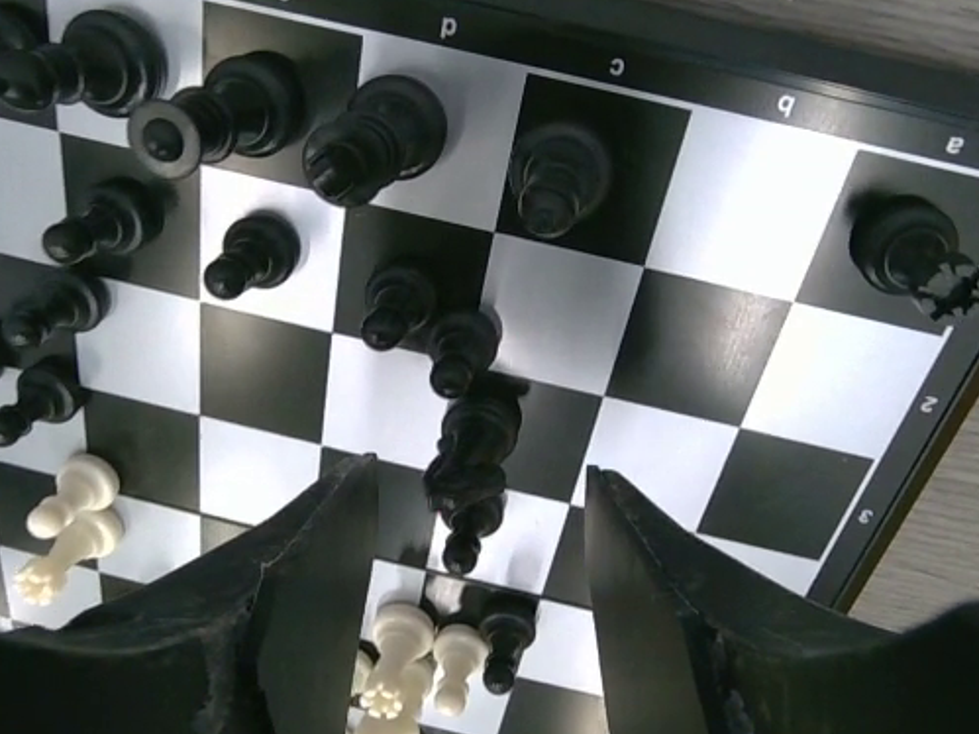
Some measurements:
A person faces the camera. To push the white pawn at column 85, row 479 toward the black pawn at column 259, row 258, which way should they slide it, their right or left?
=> Left
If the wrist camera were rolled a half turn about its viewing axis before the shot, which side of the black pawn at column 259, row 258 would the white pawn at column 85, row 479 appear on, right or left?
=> Right
